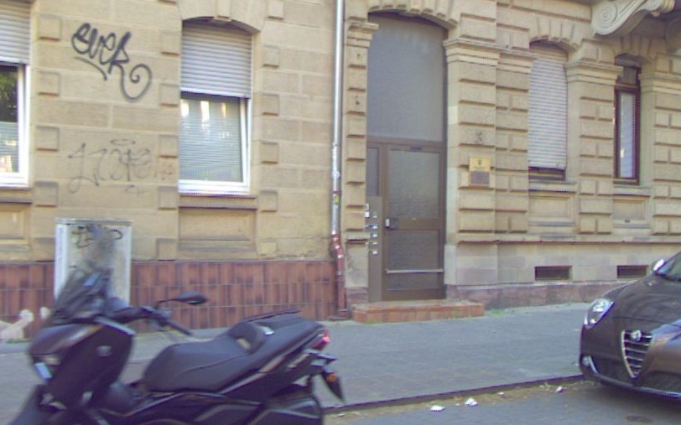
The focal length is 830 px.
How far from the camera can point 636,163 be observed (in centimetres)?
1495

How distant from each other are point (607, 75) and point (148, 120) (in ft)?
27.0

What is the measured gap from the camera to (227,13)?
10134 millimetres

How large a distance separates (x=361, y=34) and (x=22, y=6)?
4398 mm

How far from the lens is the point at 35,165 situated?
8.63 m

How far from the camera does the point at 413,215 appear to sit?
11.8 metres

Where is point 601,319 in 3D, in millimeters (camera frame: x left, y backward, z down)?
(-2104, -7163, 847)

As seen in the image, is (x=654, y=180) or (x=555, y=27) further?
(x=654, y=180)

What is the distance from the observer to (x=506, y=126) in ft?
42.2

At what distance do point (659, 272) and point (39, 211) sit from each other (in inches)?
239

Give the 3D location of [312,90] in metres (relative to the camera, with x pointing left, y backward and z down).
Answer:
(0.39, -10.80, -1.52)

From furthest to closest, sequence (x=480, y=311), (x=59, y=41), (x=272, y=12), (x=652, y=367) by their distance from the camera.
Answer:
(x=480, y=311) → (x=272, y=12) → (x=59, y=41) → (x=652, y=367)

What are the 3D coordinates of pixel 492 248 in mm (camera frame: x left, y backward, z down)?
(-2206, -12739, 505)

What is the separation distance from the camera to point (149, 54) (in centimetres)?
940

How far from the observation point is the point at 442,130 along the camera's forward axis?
1214cm

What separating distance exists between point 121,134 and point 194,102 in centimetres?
132

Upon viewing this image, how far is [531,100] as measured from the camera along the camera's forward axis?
44.3 feet

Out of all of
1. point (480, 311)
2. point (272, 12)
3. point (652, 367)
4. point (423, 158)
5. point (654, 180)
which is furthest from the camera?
point (654, 180)

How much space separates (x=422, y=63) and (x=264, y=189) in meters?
3.55

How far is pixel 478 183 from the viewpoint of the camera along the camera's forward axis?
12.3 metres

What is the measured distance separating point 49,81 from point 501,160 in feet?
22.7

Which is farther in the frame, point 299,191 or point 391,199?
point 391,199

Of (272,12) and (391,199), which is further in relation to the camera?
(391,199)
